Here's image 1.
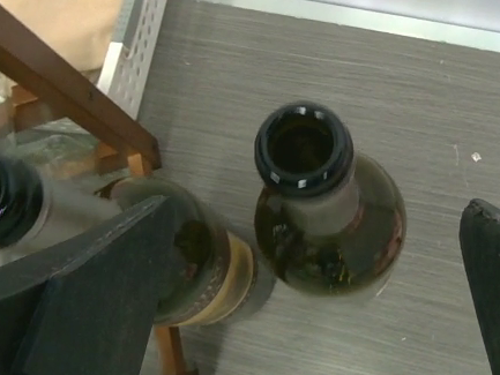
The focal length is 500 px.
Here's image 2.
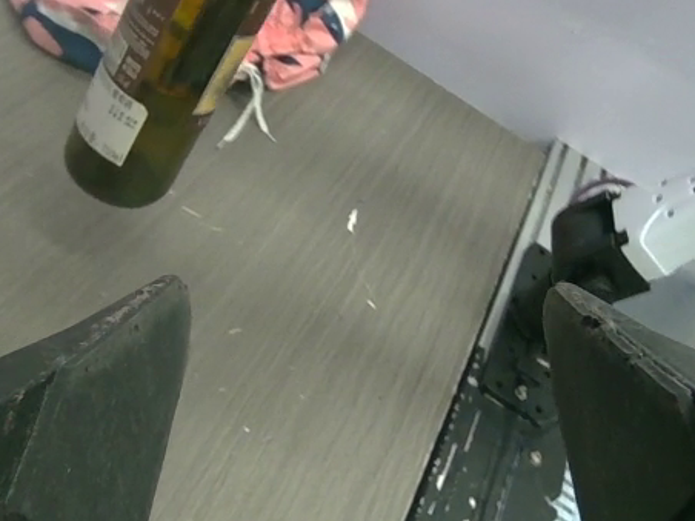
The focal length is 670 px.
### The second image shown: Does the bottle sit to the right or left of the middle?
Left.

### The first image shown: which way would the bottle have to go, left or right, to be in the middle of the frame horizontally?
Left.

